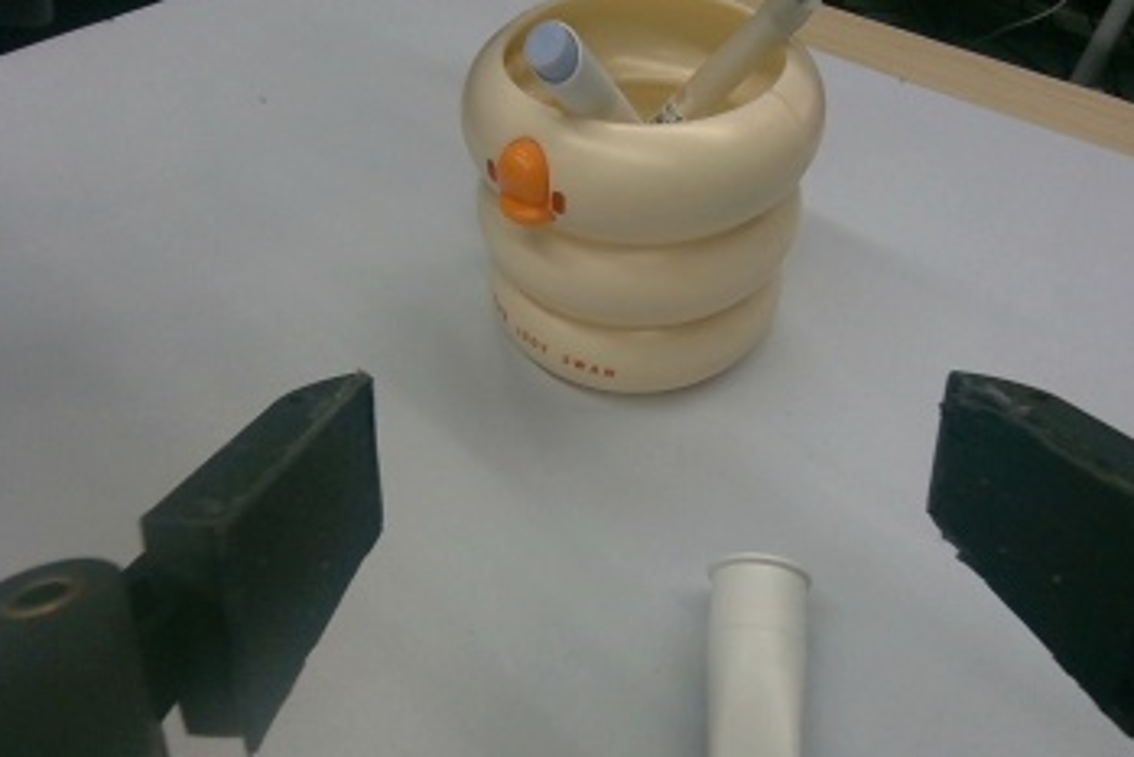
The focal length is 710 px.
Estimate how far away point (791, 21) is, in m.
0.18
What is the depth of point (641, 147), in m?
0.17
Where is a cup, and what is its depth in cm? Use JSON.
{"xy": [641, 222], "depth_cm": 17.5}
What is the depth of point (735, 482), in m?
0.22
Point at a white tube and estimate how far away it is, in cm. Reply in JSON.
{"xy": [755, 644], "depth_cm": 16.1}
